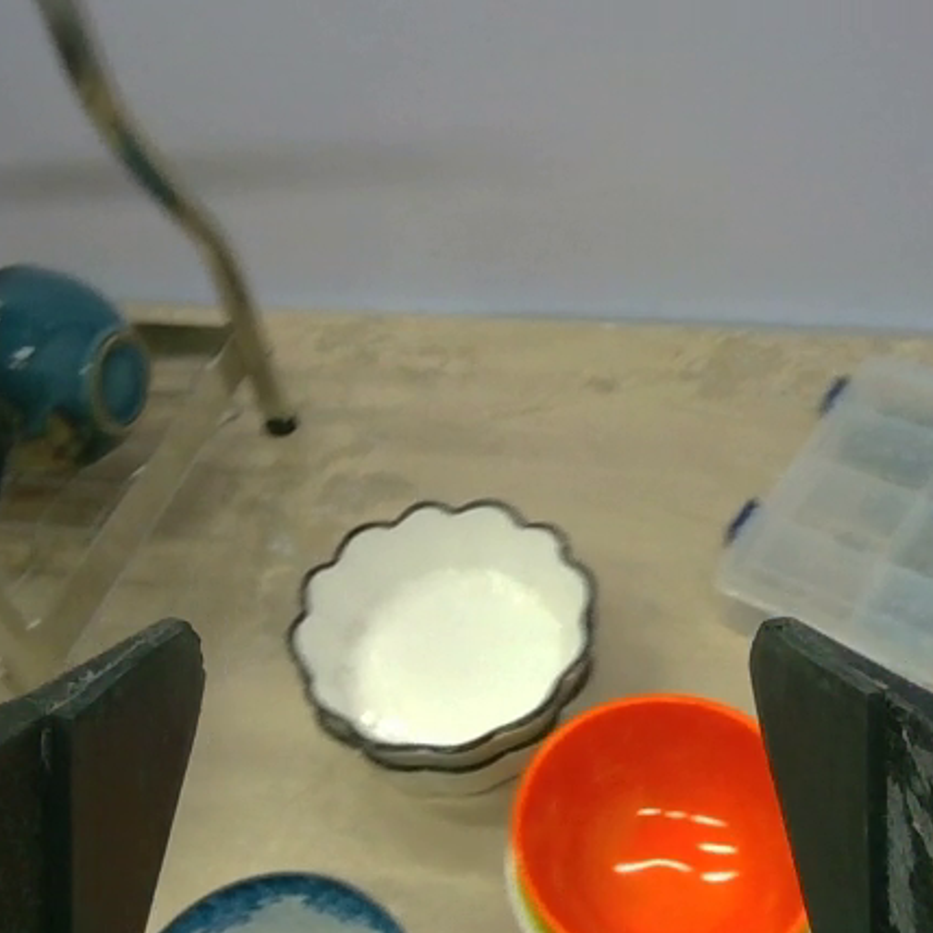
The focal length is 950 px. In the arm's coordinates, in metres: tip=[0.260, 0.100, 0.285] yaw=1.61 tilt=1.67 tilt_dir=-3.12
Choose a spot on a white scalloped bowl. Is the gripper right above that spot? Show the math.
White scalloped bowl: at (439, 633)
Going straight down, the gripper lands: below the image
Offset right in the image ≈ -0.055 m
Offset up in the image ≈ 0.202 m
Image right, in the arm's axes = (cos(yaw), sin(yaw)) = (cos(1.61), sin(1.61)) = (-0.039, 0.999)
Image up, in the arm's axes = (-sin(yaw), cos(yaw)) = (-0.999, -0.039)
Move = offset right * image right + offset up * image up = -0.055 * (-0.039, 0.999) + 0.202 * (-0.999, -0.039) = (-0.200, -0.063) m
Goal = tip + move = (0.260, 0.100) + (-0.200, -0.063) = (0.060, 0.037) m
Distance to move = sqrt((-0.200)^2 + (-0.063)^2) = 0.210 m
Lined up (within 0.02 m)? 0.210 >= 0.02, so no
